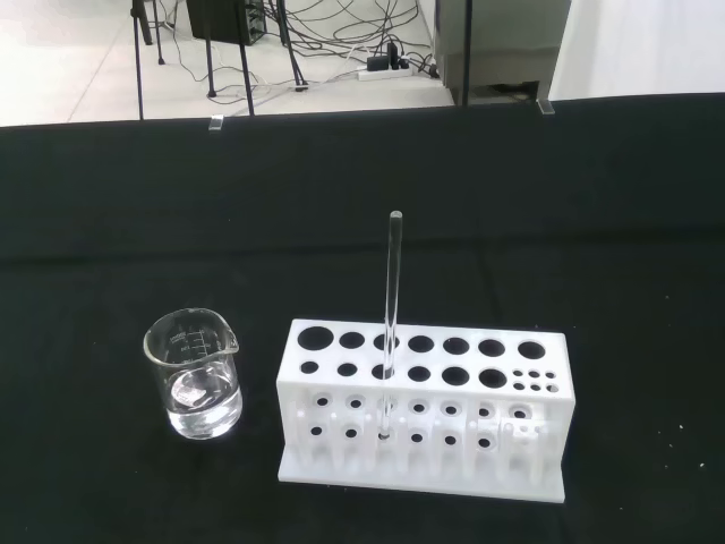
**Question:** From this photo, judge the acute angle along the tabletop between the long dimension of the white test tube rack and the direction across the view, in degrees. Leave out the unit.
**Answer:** 6

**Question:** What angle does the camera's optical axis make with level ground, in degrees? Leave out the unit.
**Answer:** 41

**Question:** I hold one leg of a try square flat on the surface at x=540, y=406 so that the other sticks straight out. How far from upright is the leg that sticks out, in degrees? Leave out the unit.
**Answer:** 83

